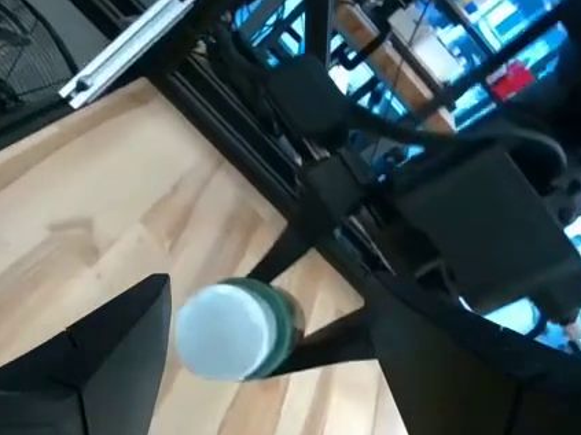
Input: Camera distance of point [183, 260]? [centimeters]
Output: 34.5 cm
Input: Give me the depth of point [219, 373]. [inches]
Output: 4.6 in
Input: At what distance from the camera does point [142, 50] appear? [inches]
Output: 14.7 in
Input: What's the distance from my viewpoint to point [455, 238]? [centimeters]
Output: 13.9 cm
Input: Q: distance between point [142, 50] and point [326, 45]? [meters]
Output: 0.156 m
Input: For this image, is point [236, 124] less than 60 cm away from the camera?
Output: yes
